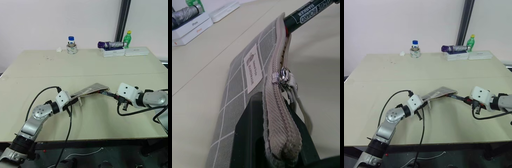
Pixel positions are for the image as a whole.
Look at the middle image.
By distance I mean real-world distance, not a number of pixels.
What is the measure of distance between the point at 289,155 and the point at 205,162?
10.9cm

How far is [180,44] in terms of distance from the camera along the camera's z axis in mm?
468

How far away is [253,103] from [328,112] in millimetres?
92

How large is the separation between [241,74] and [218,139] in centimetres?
7.6

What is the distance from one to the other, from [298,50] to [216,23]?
430 mm

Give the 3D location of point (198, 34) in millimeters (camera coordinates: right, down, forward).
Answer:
(-211, -183, 501)

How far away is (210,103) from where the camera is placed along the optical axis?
0.197 m

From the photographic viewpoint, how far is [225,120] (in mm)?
145

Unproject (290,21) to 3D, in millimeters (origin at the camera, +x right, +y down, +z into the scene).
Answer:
(38, -68, 150)

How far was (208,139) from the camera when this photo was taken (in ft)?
0.490

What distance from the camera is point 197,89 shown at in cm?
23.9

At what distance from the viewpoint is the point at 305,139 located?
6.1 centimetres

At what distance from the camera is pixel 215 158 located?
0.123 m

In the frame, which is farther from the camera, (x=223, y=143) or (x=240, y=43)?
(x=240, y=43)

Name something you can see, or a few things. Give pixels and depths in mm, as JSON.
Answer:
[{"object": "grid pouch", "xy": [242, 84], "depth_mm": 152}]

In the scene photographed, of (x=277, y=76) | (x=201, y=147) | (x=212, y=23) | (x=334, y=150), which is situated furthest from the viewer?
(x=212, y=23)

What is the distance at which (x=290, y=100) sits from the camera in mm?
83

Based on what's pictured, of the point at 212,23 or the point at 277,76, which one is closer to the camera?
the point at 277,76
